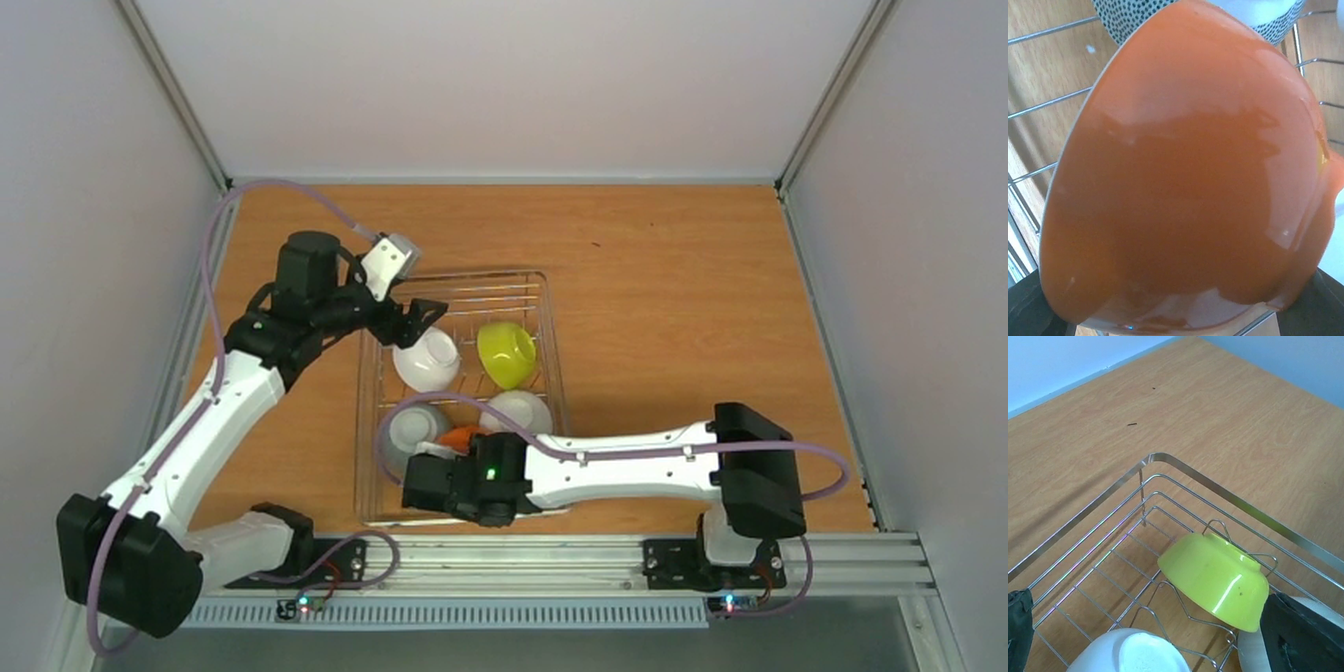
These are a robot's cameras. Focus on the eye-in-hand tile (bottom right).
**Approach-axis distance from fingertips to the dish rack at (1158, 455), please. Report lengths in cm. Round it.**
~24 centimeters

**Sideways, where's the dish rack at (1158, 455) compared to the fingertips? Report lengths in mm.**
right by 11 millimeters

